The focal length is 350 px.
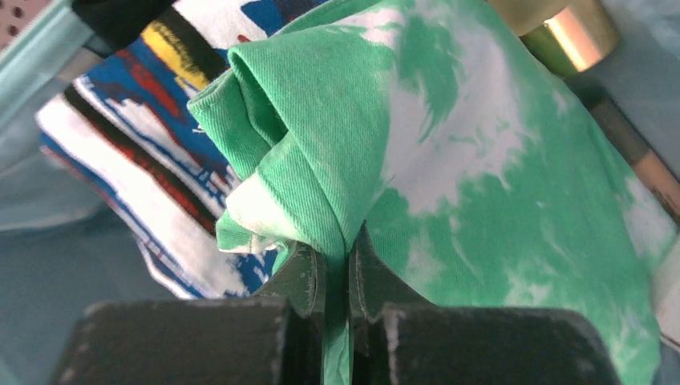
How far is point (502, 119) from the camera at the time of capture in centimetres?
16.7

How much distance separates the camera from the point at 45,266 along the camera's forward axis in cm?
23.6

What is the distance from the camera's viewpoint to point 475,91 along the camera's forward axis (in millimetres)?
156

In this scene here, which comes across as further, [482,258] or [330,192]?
[482,258]

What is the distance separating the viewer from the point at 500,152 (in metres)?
0.17

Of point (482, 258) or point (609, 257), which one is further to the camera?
point (609, 257)

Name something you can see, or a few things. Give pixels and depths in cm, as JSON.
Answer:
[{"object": "green garment", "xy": [449, 144], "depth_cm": 15.0}]

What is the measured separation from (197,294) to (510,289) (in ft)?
0.56

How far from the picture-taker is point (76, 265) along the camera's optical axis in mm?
252

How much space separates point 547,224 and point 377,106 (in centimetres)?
12.4

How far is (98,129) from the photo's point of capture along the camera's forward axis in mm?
178

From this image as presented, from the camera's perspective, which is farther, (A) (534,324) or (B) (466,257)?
(B) (466,257)

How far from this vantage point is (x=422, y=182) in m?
0.14

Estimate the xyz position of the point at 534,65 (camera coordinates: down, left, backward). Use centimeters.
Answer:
(-6.9, -10.4, -18.6)

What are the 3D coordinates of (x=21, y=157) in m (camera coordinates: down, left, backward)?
(-0.021, 0.192, -0.204)

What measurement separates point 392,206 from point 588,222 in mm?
129

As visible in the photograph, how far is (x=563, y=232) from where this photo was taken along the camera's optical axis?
0.18 metres

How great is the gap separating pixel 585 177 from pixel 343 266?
16.7 centimetres
